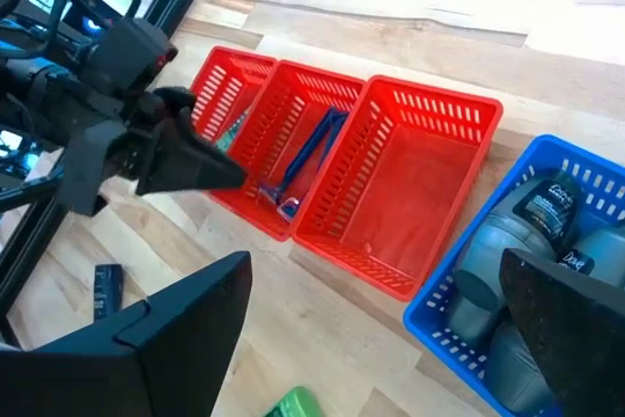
1. Give the depth of the blue basket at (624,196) relative to the camera. In inches, please. Leave out the unit.
8.8
2. How far across, left or right, is the blue basket from the jaws in inches?
6.1 to the right
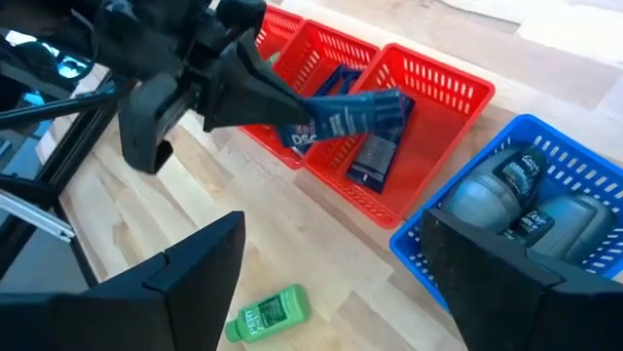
3. Give the depth of the red basket at (451,94) relative to the camera. In inches, please. Leave out the unit.
12.1
4. How far across, left or right, is the blue basket at (580,172) from the jaws in inches?
7.7 to the right
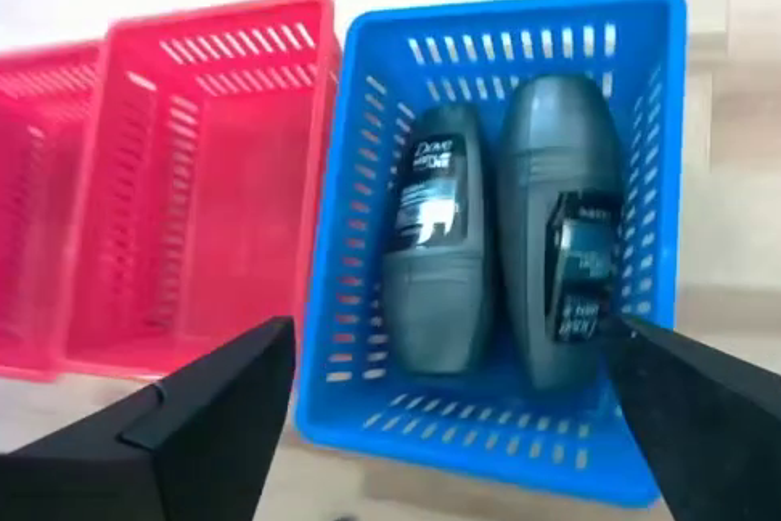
5. Give the depth of the blue basket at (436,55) relative to the camera. In inches, please. Leave out the unit.
7.7
6. How far across, left or right, is the bottle at (436,282) from the jaws in inches?
0.1 to the left
